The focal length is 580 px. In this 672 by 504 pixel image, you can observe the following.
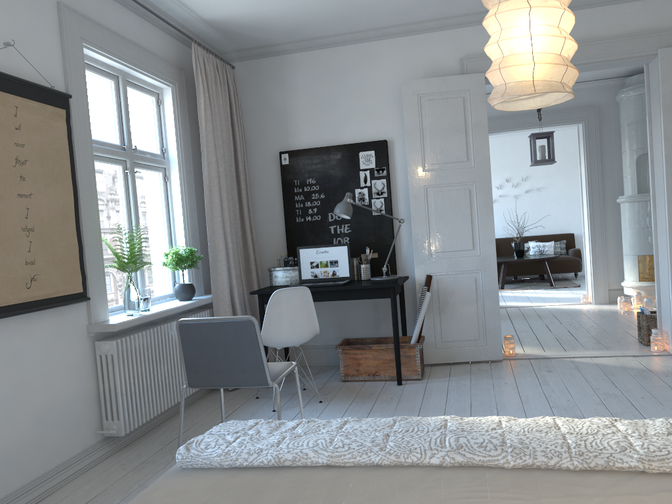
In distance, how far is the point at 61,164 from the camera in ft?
10.1

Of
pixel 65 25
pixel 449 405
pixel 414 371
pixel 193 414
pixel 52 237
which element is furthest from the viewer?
pixel 414 371

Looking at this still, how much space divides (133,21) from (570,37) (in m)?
2.98

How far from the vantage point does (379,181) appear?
16.1ft

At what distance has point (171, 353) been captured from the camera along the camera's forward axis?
152 inches

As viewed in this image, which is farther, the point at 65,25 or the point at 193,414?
the point at 193,414

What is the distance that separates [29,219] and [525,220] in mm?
10063

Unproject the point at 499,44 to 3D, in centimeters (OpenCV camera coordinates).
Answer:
(60, -80, 214)

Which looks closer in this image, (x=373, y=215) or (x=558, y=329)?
(x=373, y=215)

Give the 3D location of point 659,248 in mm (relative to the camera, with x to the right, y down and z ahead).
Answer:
(2611, -116, 4701)

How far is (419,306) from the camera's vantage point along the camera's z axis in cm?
464

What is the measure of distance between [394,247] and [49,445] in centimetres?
297

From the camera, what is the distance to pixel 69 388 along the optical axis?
3.08 meters

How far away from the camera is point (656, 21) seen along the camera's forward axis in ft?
14.5

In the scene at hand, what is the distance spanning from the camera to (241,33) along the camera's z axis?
4678mm

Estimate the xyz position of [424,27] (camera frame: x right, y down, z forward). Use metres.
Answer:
(0.73, -1.92, 4.75)

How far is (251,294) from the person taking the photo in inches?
176

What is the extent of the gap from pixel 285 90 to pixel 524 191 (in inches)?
296

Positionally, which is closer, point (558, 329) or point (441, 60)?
point (441, 60)

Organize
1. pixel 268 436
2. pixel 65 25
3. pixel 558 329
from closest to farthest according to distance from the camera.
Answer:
pixel 268 436 < pixel 65 25 < pixel 558 329

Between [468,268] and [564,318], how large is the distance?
2437 millimetres

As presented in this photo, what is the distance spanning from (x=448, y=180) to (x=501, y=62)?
2593 mm

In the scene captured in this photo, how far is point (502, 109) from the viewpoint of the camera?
2.34 meters
